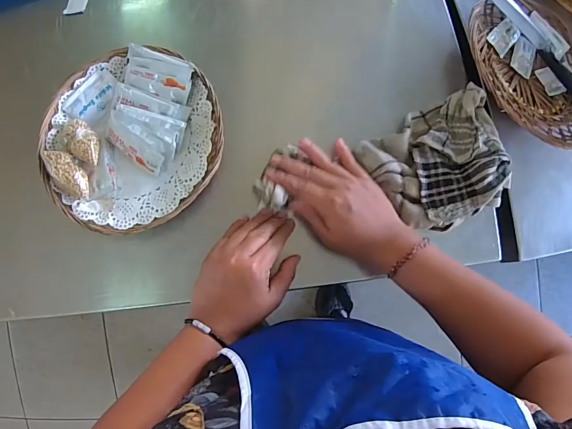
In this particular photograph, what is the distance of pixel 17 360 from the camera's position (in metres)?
1.167

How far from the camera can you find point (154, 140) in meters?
0.406

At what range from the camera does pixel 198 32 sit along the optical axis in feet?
5.250

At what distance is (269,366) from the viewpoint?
29.7 centimetres

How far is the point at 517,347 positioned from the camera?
0.997 feet

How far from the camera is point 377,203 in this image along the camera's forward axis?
0.407 metres

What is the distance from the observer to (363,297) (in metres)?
1.267

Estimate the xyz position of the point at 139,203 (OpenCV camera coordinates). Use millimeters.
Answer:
(-155, -14, 411)

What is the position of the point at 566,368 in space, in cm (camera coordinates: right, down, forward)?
(24.1, 12.9, 26.9)

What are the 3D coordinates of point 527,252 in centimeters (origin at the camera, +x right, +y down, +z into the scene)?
(32.2, 4.4, 47.0)

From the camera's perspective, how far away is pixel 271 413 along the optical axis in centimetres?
24.1

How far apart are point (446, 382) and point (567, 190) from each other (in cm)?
44.6

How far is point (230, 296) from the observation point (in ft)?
1.242
